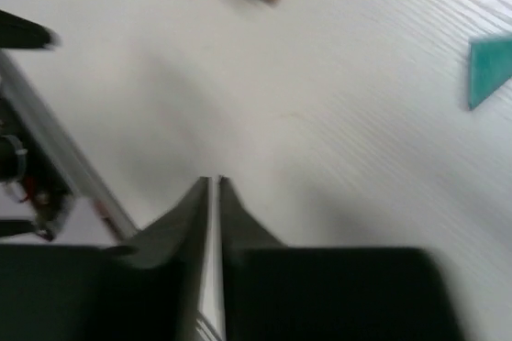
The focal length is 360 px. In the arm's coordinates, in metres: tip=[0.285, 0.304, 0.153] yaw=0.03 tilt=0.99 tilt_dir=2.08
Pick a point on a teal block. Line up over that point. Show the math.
Teal block: at (497, 57)
Spot straight below the gripper: (328, 161)
Gap right in the picture ≈ 0.097 m
Gap up in the picture ≈ 0.064 m
Picture right, in the arm's axes = (cos(yaw), sin(yaw)) = (cos(0.03), sin(0.03)) = (1.000, 0.030)
Picture up, in the arm's axes = (-sin(yaw), cos(yaw)) = (-0.030, 1.000)
Move = gap right · picture right + gap up · picture up = 0.097 · (1.000, 0.030) + 0.064 · (-0.030, 1.000) = (0.095, 0.067) m
Target = tip + move = (0.285, 0.304) + (0.095, 0.067) = (0.380, 0.371) m
Length of the move = √(0.095² + 0.067²) = 0.116 m
Lined up to begin with (within 0.02 m)? 0.116 ≥ 0.02, so no
